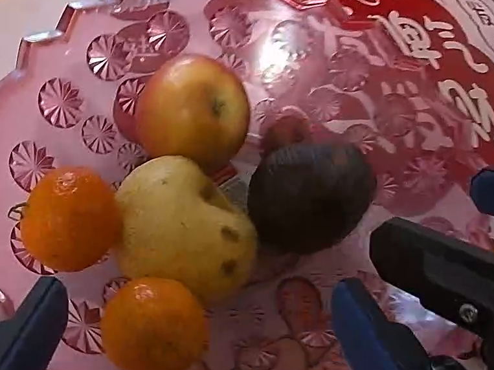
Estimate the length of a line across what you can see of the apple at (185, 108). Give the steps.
Real size ≈ 6.0 cm
Endpoints: (141, 95), (248, 127)
Size in the image = √((248 − 141)² + (127 − 95)²) = 112 px
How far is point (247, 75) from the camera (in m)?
0.261
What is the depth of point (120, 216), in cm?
16.5
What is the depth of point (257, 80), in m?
0.261
